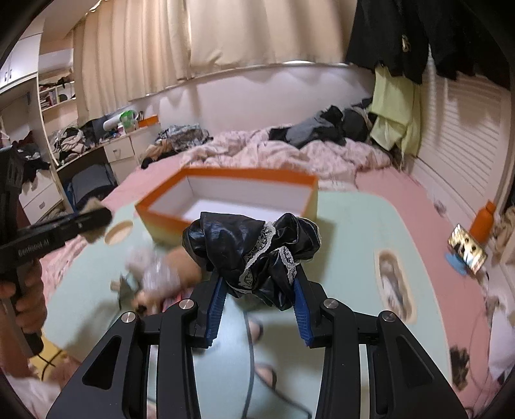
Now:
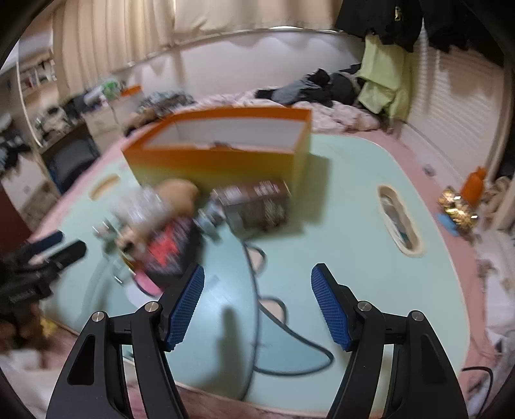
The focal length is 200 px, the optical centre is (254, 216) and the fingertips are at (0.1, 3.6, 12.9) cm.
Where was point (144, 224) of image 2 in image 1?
[155, 292]
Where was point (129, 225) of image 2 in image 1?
[142, 288]
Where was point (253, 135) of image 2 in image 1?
[261, 197]
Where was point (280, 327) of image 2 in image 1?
[269, 389]
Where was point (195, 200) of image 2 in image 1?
[203, 272]
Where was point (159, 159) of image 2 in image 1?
[171, 224]
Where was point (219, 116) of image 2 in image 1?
[229, 176]
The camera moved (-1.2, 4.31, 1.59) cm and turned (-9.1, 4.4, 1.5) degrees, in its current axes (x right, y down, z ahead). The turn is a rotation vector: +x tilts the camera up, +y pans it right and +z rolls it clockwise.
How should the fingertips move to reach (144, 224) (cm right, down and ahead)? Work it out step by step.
Match in image 1: (155, 292)
Lens distortion: too large to triangulate
Depth by eye: about 15.3 cm
Right of the camera: about -9.6 cm
Down from the camera: about 0.7 cm
From the fingertips = (right, down, depth) - fingertips = (-9.6, 0.7, 15.3) - (0.1, 3.6, 12.9) = (-9.7, -2.9, 2.4) cm
Between the fingers? no
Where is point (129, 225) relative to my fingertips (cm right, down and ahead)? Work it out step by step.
Match in image 1: (142, 288)
Lens distortion: too large to triangulate
Depth by eye: about 15.9 cm
Right of the camera: about -11.6 cm
Down from the camera: about 0.9 cm
From the fingertips = (right, down, depth) - fingertips = (-11.6, 0.9, 15.9) - (0.1, 3.6, 12.9) = (-11.7, -2.7, 3.0) cm
Between the fingers? no
